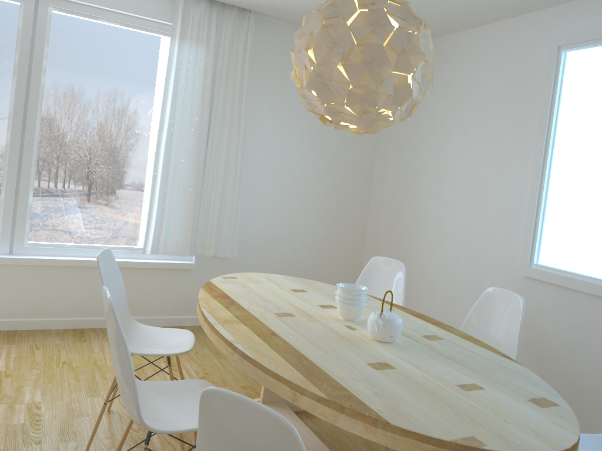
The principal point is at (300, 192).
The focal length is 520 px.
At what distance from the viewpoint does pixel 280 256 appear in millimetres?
4762

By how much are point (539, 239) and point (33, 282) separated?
3.60 meters

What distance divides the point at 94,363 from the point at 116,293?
1.01 metres

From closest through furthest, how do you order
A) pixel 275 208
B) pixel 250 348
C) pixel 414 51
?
pixel 250 348, pixel 414 51, pixel 275 208

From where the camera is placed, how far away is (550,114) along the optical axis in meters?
3.39

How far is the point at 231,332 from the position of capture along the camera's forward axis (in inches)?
81.4

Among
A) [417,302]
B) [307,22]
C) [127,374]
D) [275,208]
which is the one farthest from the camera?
[275,208]

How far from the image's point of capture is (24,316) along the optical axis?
152 inches

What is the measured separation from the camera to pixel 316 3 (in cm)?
397

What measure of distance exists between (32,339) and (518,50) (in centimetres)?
401

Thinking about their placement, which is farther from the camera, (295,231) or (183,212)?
(295,231)

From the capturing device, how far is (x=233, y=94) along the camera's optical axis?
4.38 m

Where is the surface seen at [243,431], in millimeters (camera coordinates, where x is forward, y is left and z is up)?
(1092, 122, -501)

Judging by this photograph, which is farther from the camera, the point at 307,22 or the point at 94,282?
the point at 94,282

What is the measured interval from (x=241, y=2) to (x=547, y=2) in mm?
2238

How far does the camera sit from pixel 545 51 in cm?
350

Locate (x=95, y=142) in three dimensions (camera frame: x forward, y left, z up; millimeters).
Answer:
(4060, 1603, 393)

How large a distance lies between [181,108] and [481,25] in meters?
2.44

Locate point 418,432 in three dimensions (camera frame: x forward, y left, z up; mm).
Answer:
(1403, -316, -647)

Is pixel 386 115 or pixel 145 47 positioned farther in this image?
pixel 145 47

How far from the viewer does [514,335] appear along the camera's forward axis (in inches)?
104

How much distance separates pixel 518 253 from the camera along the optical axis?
3.54 meters

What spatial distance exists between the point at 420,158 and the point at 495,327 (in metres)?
2.03
